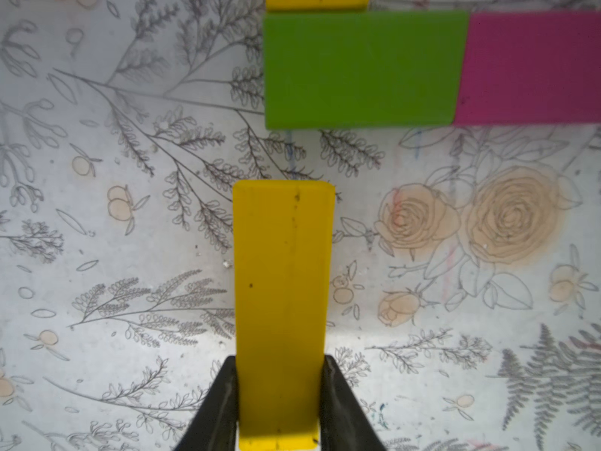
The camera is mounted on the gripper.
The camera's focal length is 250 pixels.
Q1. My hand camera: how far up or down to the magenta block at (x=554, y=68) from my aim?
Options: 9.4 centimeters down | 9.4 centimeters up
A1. 9.4 centimeters up

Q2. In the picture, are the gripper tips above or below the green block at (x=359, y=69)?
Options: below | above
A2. below

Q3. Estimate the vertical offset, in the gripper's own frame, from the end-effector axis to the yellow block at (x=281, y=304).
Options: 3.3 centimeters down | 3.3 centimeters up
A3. 3.3 centimeters up

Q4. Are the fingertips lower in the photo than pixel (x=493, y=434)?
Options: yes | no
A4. no

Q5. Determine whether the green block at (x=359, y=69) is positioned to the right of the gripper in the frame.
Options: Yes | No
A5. Yes

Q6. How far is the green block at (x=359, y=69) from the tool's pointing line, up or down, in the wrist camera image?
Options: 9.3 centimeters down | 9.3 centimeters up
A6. 9.3 centimeters up

